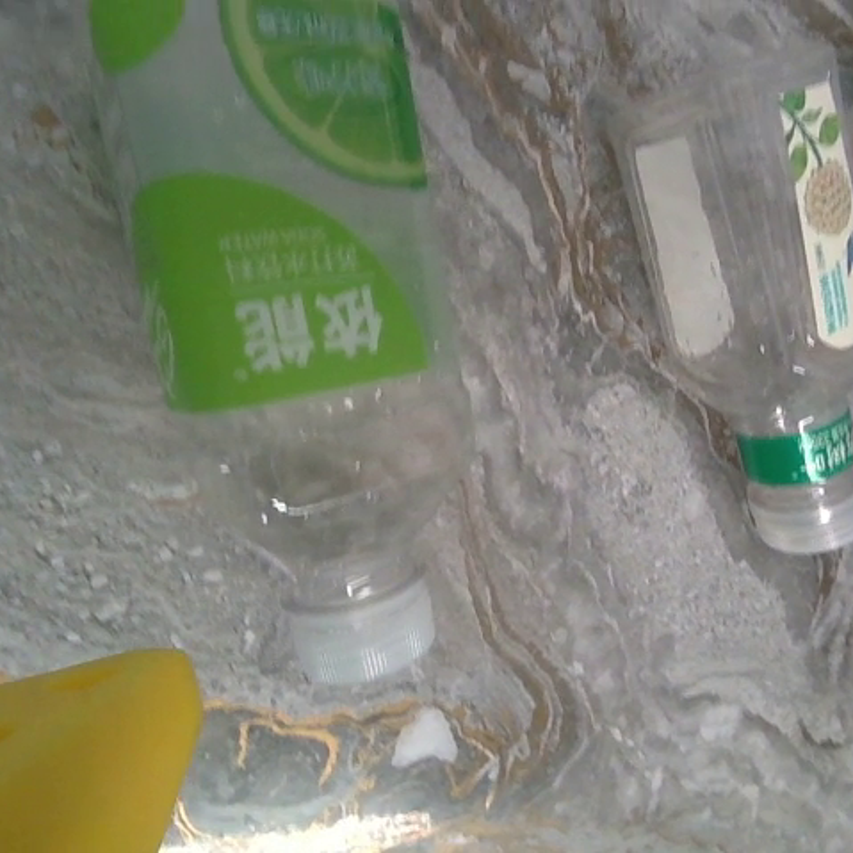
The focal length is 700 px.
From the fingertips, how far forward (along the gripper axis) is the small white scrap at <417, 738> (inches)? Format: JSON -> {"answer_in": 3.1}
how far left-right is the green-labelled bottle at <280, 266> relative to the hand
(in inches) Format: JSON Positive means right. -> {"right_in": -1.8}
How far is the white-labelled bottle at <752, 301> from where the fingertips are (inches)? Format: JSON -> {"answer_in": 5.9}
Gripper pointing at the small white scrap at <417, 738> with under 2 in of offset from its axis? Format: JSON -> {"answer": false}
What's the remaining forward stroke to the green-labelled bottle at <280, 266> (inches)? Format: JSON -> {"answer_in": 2.1}
